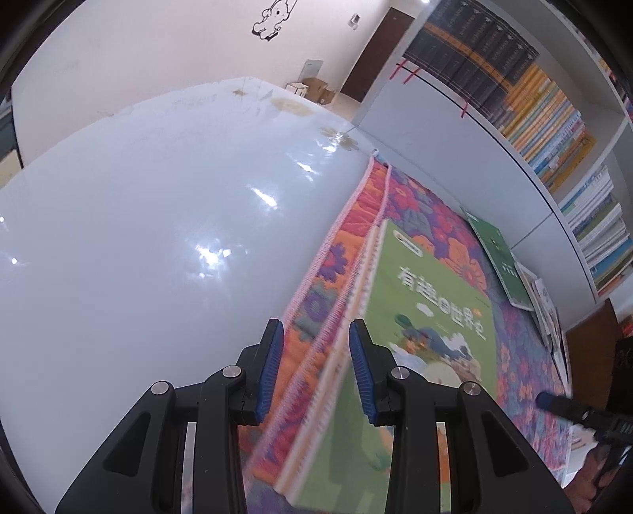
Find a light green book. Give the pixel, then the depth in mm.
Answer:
[427, 301], 185 mm

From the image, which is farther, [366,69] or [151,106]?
[366,69]

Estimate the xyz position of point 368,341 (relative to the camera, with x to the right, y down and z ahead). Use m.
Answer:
(0.025, 0.036, 0.105)

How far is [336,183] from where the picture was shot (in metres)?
0.283

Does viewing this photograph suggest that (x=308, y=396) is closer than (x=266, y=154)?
Yes

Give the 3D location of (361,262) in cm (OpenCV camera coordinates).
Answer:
(4.0, -0.1, 19.8)

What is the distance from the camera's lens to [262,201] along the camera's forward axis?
217 mm

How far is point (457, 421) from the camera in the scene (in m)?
0.057

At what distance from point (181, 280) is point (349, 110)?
3.750 m

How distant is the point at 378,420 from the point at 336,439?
5.2 cm

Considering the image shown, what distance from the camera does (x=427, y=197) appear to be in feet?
1.184

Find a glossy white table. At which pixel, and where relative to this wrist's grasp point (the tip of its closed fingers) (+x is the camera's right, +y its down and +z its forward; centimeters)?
(138, 237), offset (-13.1, -5.4, 1.7)

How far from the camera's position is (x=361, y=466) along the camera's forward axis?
0.317ft

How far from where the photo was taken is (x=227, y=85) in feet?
1.208

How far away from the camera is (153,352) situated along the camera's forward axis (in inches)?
4.48

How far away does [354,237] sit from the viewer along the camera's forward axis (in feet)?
0.734

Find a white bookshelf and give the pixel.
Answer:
(580,93)

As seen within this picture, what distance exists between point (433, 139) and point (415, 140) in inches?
1.49

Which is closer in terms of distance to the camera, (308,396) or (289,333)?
(308,396)

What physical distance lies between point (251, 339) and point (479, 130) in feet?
1.731
